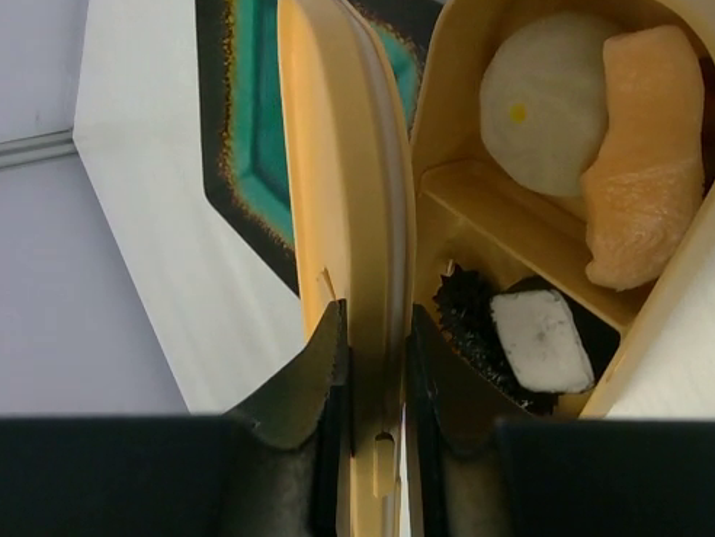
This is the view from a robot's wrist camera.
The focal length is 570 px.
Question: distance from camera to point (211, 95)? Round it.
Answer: 37 cm

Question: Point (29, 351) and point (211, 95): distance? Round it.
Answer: 57 cm

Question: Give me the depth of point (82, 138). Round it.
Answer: 80 cm

